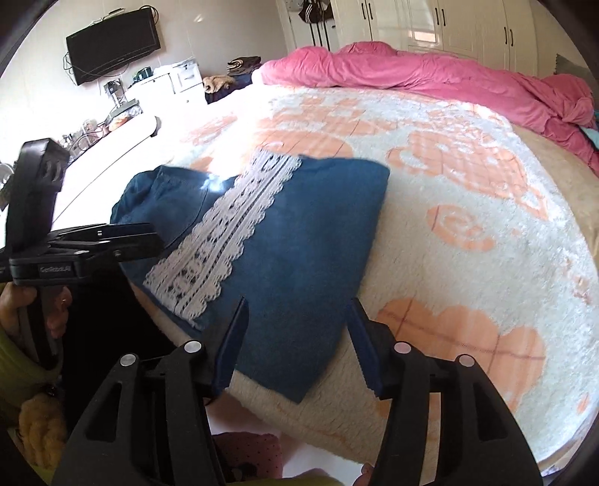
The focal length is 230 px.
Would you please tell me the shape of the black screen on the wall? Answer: The black screen is rectangular.
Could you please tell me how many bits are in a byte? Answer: Eight bits.
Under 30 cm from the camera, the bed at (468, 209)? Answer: yes
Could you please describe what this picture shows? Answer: A blue garment or cloth with a white lace strip lies on a bed with a patterned cover, with black grippers in the foreground and a bright pink blanket and white cabinets behind.
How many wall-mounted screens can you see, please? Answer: Just one.
